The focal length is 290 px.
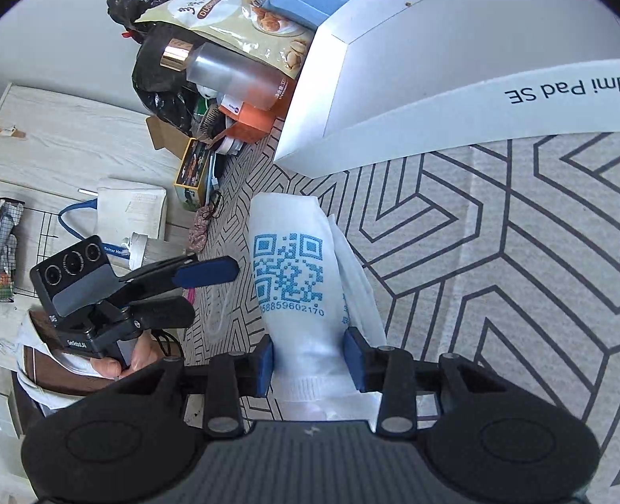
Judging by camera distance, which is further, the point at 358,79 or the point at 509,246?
the point at 358,79

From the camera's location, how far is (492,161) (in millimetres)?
119

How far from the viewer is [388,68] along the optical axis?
8.01 inches

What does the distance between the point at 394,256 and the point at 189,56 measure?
1.076ft

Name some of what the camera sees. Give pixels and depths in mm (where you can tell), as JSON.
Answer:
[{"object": "white shopping bag", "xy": [293, 273], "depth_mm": 136}, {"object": "patterned counter", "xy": [488, 252], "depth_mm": 115}, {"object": "white tablet box", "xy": [388, 105]}]

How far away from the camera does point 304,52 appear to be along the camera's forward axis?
0.301 metres

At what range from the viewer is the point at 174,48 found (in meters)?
0.266

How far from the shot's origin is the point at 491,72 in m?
0.121

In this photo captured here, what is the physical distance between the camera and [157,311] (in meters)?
0.160

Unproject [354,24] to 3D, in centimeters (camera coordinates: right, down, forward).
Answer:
(4.4, -23.5, 23.6)

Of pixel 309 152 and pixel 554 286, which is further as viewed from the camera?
pixel 309 152

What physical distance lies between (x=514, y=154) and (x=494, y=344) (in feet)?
0.285

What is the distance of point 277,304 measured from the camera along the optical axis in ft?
0.431

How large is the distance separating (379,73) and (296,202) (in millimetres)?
157

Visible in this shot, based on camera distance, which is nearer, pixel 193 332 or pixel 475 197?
pixel 475 197

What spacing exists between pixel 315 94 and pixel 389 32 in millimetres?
96

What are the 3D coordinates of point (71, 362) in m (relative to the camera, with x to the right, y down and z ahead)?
(-0.890, 0.392, 0.776)

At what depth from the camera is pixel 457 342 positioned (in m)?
0.117
